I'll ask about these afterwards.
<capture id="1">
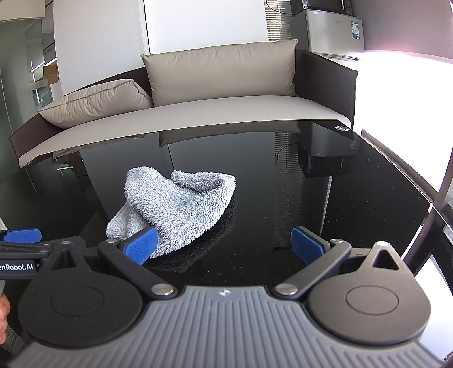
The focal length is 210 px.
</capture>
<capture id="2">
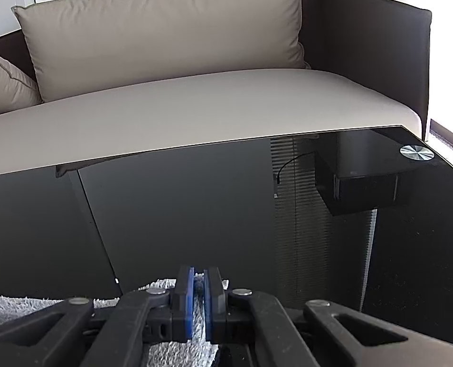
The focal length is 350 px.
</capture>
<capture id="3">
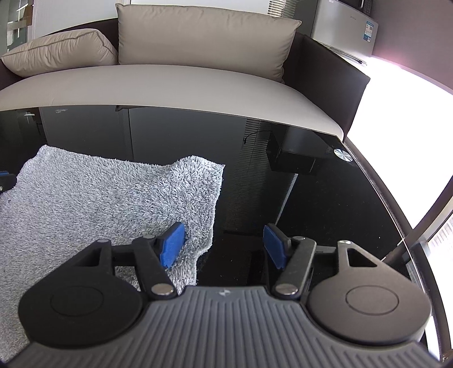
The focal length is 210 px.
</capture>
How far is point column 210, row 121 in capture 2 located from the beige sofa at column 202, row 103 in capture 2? ~139 millimeters
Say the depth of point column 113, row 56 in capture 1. ~1410 millimeters
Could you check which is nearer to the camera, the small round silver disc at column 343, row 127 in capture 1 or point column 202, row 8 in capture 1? the small round silver disc at column 343, row 127 in capture 1
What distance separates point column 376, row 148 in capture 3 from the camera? ~1086 millimeters
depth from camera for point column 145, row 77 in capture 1 ~1340 millimeters
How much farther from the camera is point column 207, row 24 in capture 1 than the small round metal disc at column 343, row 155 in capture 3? 919 millimeters
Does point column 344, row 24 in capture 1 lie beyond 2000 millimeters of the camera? nope
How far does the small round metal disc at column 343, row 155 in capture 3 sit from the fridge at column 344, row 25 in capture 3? ~1134 millimeters
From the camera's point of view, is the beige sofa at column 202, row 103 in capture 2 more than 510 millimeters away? yep
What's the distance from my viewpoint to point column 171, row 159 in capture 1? ~438 millimeters
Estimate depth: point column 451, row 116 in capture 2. ~1349 millimeters
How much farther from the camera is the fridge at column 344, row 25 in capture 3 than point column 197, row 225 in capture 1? 606 millimeters
